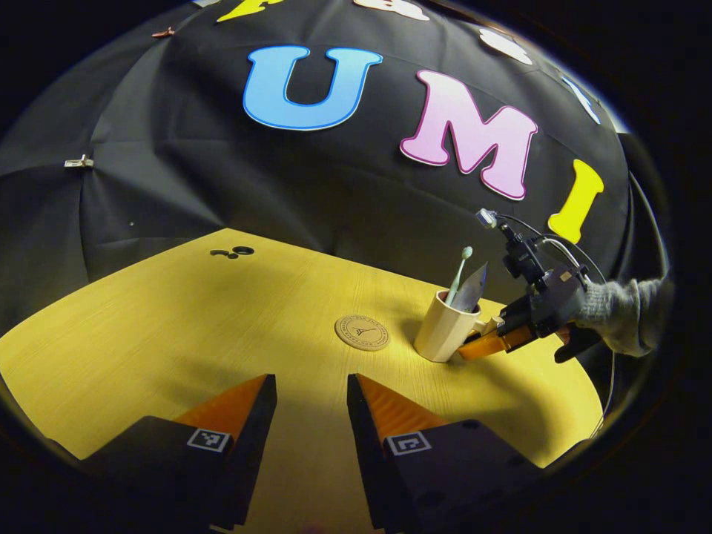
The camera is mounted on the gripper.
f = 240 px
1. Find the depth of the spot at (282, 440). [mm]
~151 millimeters
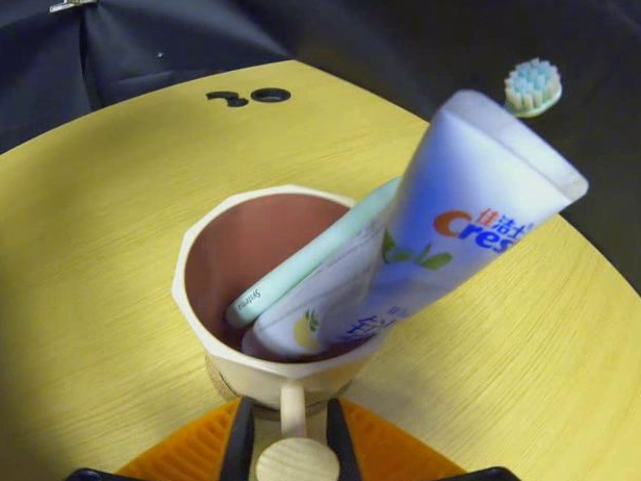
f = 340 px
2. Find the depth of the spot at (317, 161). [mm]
~317 millimeters
